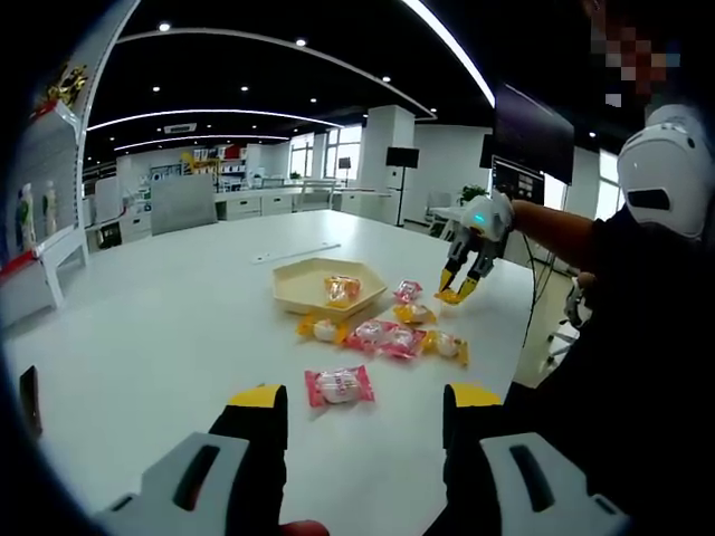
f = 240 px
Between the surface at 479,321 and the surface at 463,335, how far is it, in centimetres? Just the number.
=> 7.1
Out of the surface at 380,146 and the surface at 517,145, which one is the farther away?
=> surface at 380,146
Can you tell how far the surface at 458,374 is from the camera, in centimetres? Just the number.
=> 26.6
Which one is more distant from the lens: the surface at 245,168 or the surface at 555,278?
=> surface at 245,168
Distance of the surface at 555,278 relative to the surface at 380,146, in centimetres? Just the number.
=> 406.6
